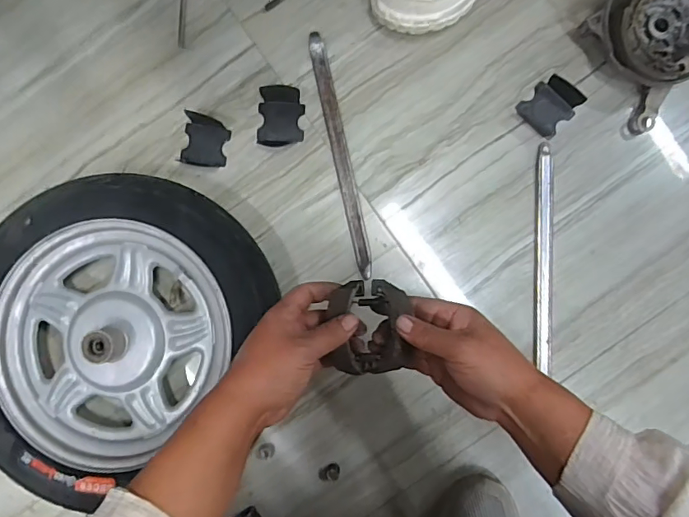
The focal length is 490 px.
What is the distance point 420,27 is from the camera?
21.41 inches

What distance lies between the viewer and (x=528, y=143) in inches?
22.45

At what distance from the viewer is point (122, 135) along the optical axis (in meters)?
0.591

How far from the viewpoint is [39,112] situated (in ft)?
1.968

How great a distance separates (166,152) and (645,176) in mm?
564

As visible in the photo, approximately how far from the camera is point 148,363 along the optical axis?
53.6 cm

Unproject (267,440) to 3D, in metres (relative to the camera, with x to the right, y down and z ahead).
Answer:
(-0.091, 0.213, 0.571)

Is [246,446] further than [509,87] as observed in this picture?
No

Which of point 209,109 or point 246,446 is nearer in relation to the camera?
point 246,446

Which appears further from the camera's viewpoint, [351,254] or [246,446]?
[351,254]

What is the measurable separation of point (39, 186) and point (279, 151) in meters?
0.295

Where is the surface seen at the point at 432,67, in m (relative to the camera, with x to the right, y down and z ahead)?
(0.104, -0.227, 0.577)

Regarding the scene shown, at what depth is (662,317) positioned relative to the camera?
0.558 m

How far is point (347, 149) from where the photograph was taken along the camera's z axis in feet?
1.881

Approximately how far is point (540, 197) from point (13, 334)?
616mm

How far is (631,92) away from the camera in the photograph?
562 mm

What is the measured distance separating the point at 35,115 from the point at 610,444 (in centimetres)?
69.6

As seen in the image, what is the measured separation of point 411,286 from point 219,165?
26.8 centimetres

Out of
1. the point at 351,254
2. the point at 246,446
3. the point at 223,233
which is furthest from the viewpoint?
the point at 351,254

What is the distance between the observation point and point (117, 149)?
591 millimetres

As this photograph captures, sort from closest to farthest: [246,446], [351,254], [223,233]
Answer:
[246,446], [223,233], [351,254]

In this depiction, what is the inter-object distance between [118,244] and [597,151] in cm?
55.8

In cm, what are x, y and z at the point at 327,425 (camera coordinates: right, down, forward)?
(-2.0, 19.6, 57.4)
